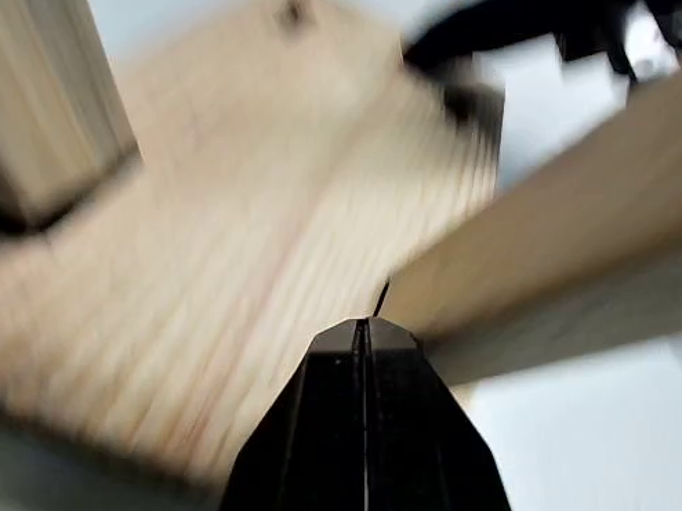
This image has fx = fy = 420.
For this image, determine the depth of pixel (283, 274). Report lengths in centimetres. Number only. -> 13.0
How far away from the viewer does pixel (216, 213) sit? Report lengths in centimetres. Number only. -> 13.9
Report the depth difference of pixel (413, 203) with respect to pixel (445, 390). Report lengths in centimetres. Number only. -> 10.4
